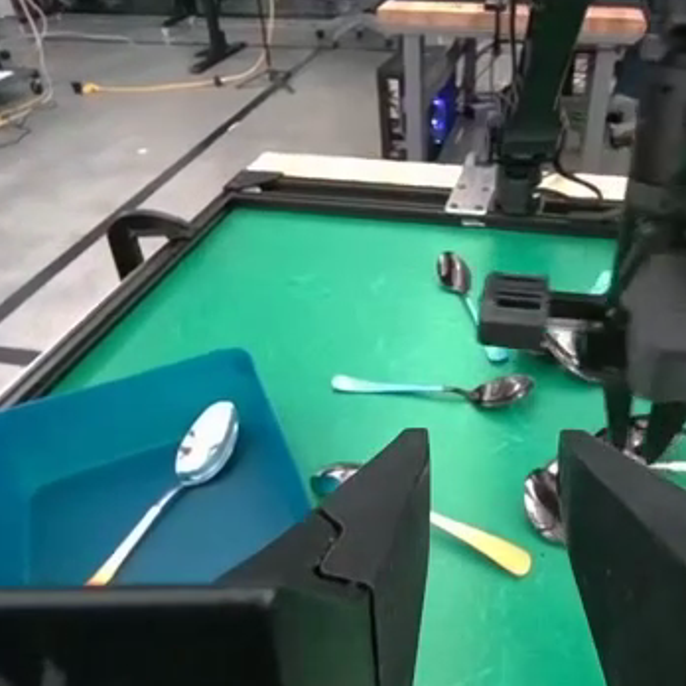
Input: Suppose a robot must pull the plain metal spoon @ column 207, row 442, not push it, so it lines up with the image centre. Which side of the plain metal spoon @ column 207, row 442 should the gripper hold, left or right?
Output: Right
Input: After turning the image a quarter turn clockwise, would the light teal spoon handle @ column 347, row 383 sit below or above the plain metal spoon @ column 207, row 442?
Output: Below
